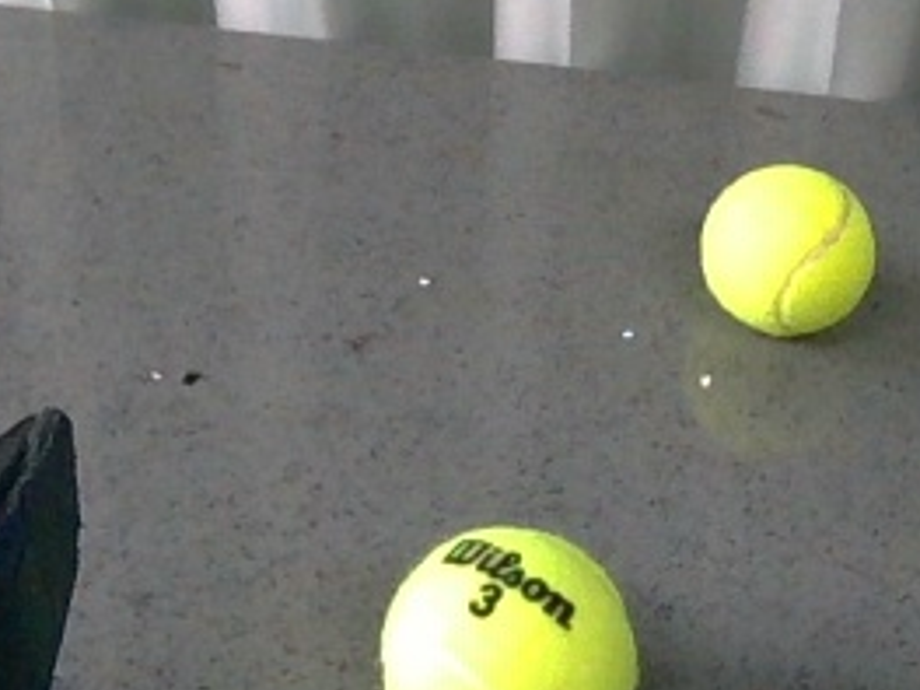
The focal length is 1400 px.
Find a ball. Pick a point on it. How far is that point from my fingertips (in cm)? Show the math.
Where the fingertips would meet: pixel (631, 473), depth ≈ 10.2 cm
Ball: pixel (505, 639), depth ≈ 35.2 cm
Ahead = object depth - fingertip depth = 35.2 - 10.2 = 25.0 cm
Right of the fingertips ≈ -1.0 cm
Down from the fingertips ≈ 9.5 cm
Straight-line distance = sqrt(ahead^2 + right^2 + down^2) = sqrt(25.0^2 + (-1.0)^2 + 9.5^2) = 26.8 cm
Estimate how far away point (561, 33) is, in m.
0.743
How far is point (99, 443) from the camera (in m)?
0.488
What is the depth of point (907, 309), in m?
0.577
